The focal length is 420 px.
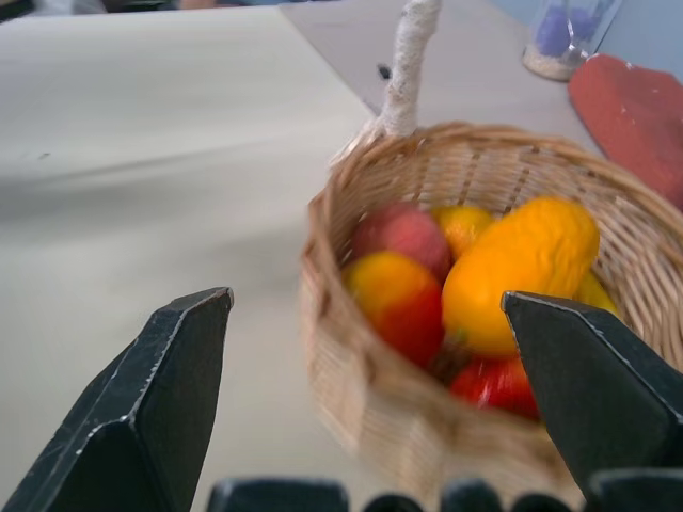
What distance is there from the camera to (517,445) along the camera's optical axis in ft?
0.43

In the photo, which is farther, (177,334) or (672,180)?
(672,180)

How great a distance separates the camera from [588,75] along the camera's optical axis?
1.659ft

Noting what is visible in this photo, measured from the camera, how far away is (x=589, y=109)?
487mm

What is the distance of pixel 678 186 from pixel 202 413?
0.45 metres

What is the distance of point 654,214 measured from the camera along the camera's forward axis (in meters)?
0.22

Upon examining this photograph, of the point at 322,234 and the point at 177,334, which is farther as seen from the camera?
the point at 322,234

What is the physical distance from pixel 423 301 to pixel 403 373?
64 mm

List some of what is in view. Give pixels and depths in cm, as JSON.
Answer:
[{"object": "red-and-yellow pear-shaped fruit", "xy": [395, 299], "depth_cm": 19.8}]

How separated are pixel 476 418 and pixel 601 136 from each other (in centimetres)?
44.9

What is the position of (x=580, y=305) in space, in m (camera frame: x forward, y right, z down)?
(0.082, 0.048, 0.010)

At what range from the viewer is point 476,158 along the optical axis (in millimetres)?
265

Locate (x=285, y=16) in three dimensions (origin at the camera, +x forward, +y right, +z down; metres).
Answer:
(0.643, -0.079, -0.371)

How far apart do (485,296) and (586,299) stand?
9.2 cm

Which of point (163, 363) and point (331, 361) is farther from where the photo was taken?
point (331, 361)

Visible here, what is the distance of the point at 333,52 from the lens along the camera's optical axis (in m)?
0.57

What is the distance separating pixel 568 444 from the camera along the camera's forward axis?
78 millimetres

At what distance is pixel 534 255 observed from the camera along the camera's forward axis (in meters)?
0.19
